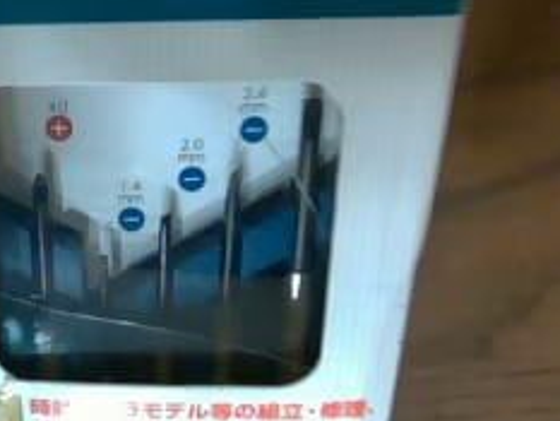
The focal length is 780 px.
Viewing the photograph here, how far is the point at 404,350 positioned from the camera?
14.9 centimetres

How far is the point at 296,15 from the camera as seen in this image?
98 millimetres

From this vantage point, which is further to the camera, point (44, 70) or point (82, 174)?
point (82, 174)

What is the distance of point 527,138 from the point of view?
0.137m

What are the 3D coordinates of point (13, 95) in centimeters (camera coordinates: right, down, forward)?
(-3.9, -1.7, 11.1)

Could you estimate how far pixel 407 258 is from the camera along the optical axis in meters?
0.114

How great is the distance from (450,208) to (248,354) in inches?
1.72

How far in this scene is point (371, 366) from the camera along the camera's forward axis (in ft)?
0.390

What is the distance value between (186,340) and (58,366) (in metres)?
0.020

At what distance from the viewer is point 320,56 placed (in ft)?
0.330

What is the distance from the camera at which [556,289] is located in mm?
149

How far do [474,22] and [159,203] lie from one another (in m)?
0.054

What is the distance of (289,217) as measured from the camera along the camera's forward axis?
121mm

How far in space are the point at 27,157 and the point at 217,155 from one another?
2.9cm

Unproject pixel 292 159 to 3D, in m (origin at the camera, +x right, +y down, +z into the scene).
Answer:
(0.001, -0.008, 0.121)

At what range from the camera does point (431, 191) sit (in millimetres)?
111

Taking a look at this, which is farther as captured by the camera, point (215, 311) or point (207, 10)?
point (215, 311)

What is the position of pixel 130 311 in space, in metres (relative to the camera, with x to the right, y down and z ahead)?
(-0.023, 0.016, 0.119)
